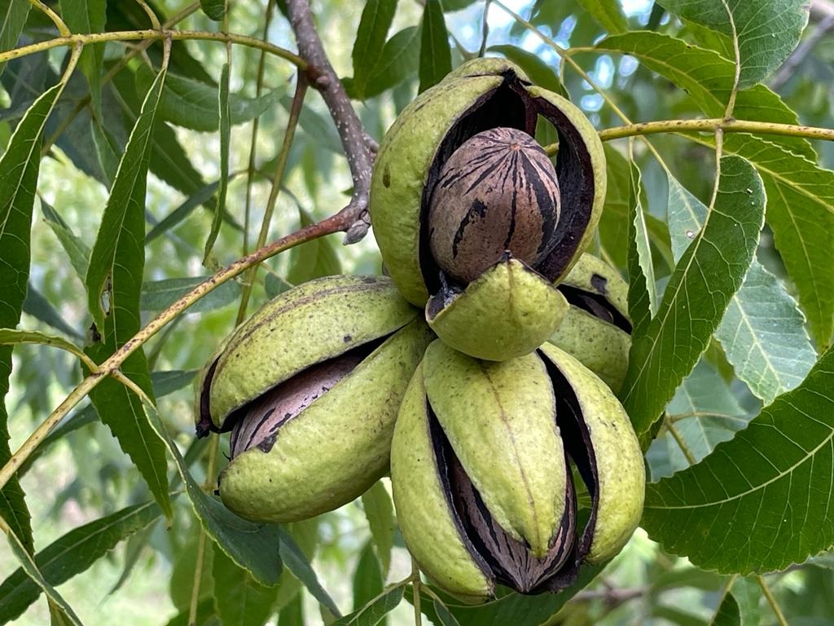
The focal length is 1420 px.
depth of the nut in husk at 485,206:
23.8 cm
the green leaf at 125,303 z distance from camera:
26.7 cm
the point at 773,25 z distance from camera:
27.2 cm
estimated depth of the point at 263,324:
25.5 cm
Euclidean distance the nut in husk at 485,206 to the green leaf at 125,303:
7.4 cm
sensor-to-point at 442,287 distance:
24.9 cm
